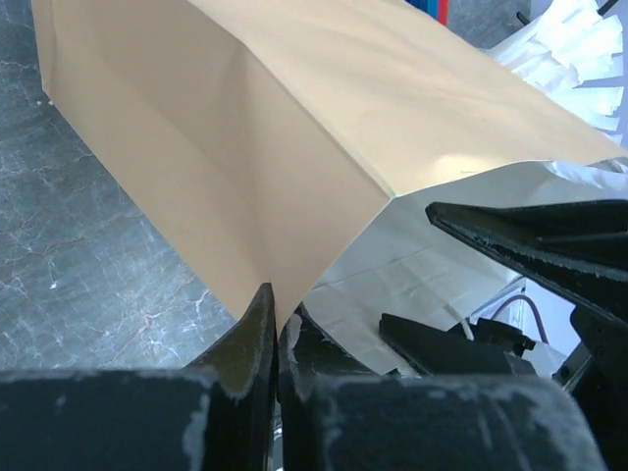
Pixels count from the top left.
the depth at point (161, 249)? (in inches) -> approx. 14.0 inches
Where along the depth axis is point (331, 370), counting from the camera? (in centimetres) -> approx. 7.4 centimetres
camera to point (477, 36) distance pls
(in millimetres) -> approx. 608 millimetres
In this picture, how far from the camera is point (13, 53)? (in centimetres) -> approx. 26.4 centimetres
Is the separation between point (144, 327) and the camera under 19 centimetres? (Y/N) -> N
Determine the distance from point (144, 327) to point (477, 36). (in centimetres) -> approx. 57.5 centimetres
